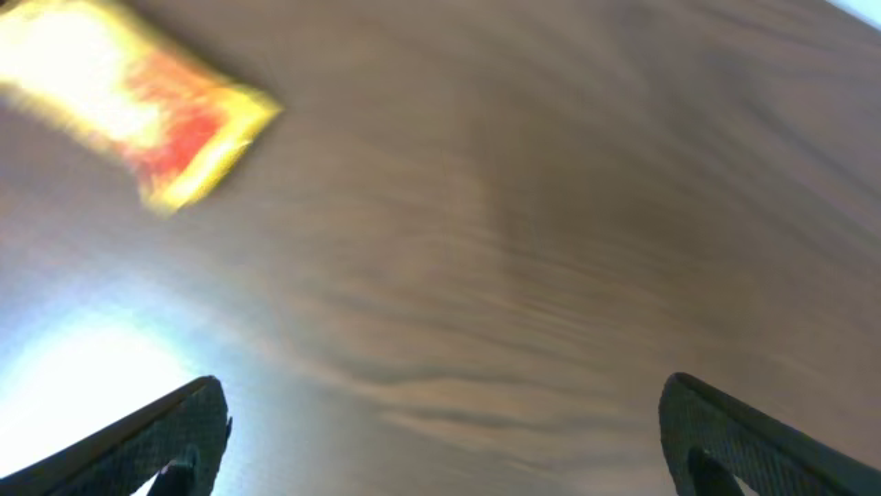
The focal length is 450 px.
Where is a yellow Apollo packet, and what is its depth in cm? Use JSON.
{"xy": [97, 75], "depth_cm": 21.2}
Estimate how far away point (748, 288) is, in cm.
27.7
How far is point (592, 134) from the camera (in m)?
0.265
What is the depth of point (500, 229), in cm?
25.6
